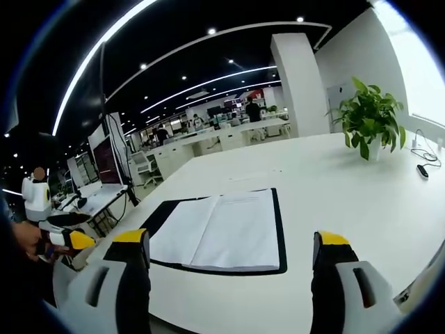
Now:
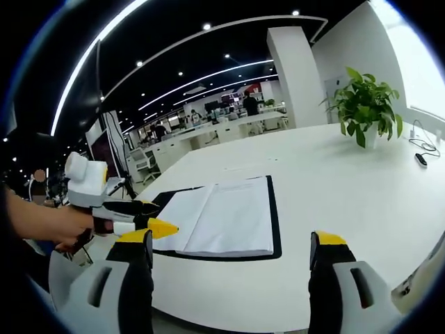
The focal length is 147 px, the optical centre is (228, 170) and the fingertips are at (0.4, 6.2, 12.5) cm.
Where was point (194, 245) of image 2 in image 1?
[200, 259]
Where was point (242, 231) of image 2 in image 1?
[248, 245]
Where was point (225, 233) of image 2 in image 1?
[232, 247]
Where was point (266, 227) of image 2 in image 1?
[272, 241]
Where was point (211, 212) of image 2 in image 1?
[216, 225]
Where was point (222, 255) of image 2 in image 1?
[229, 269]
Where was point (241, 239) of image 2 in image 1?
[248, 254]
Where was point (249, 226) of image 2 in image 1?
[255, 240]
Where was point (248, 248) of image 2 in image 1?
[255, 263]
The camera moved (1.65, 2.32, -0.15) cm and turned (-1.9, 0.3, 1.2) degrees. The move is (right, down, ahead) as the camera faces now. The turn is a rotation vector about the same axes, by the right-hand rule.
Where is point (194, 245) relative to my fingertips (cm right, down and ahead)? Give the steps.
Match in image 1: (200, 259)
Lens distortion: too large to triangulate
Depth by eye ≈ 28.6 cm
Right of the camera ≈ -7.5 cm
Down from the camera ≈ 16.3 cm
From the fingertips = (right, down, depth) - fingertips = (-7.5, 16.3, 28.6) - (0.4, 6.2, 12.5) = (-7.9, 10.1, 16.1) cm
Between the fingers? no
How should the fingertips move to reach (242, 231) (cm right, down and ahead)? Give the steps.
Match in image 1: (248, 245)
Lens distortion: small
With the camera's turn undone = (248, 245) rotated by (1.9, -0.3, -1.2) degrees = (248, 238)
Shift in y = 238 - 231 = 7 px, too small to triangulate
Depth by eye ≈ 28.9 cm
Right of the camera ≈ 2.9 cm
Down from the camera ≈ 12.7 cm
From the fingertips = (right, down, depth) - fingertips = (2.9, 12.7, 28.9) - (0.4, 6.2, 12.5) = (2.5, 6.5, 16.4) cm
Between the fingers? no
